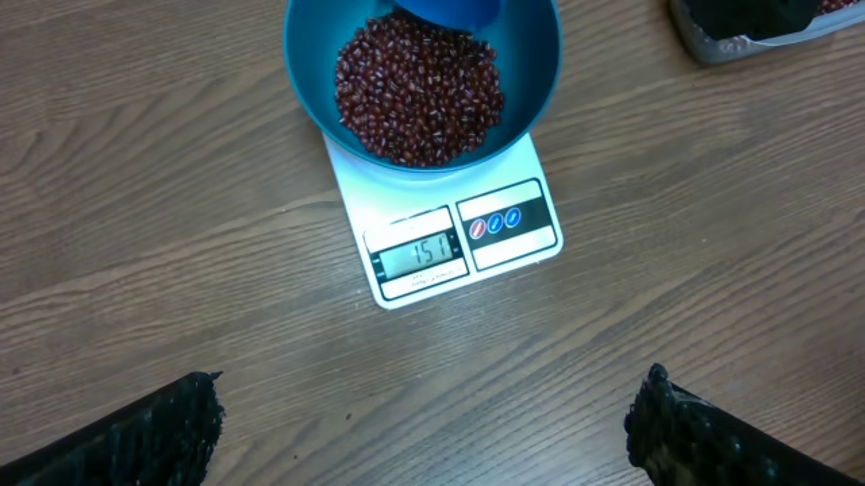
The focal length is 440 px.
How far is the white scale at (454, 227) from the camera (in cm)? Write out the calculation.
True size ≈ 15.2 cm
Edges: (352, 225), (541, 167)
Size in the image = sqrt((541 - 352)^2 + (225 - 167)^2) = 198 px
Depth = focal length * true size / size in the image = 440 * 15.2 / 198 = 33.8 cm
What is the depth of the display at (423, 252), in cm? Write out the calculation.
True size ≈ 5.3 cm
Edges: (383, 267), (449, 244)
Size in the image = sqrt((449 - 383)^2 + (267 - 244)^2) = 70 px
Depth = focal length * true size / size in the image = 440 * 5.3 / 70 = 33.3 cm
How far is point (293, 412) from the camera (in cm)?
33.2
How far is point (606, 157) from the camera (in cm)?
37.0
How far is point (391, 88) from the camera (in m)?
0.304
